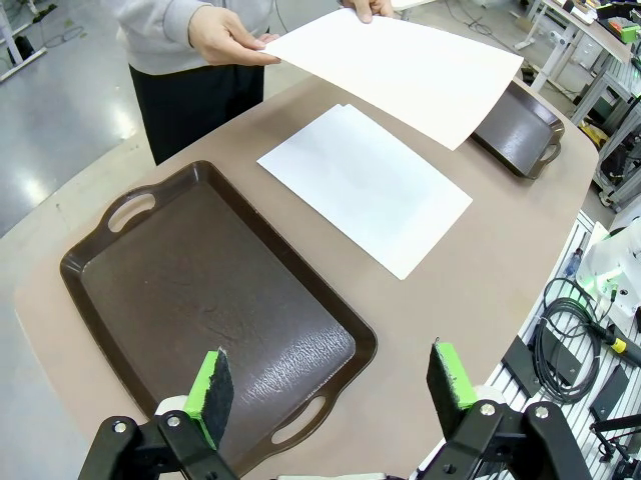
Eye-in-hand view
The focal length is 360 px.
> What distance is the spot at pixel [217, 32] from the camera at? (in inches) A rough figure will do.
16 inches
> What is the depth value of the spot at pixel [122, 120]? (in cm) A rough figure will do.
170 centimeters
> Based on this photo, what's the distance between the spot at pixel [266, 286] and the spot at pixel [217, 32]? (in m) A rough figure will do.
0.34 meters
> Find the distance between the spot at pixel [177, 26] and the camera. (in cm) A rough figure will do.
43 centimeters
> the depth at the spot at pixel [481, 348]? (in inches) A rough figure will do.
19 inches
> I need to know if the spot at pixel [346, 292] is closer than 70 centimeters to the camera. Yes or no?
Yes
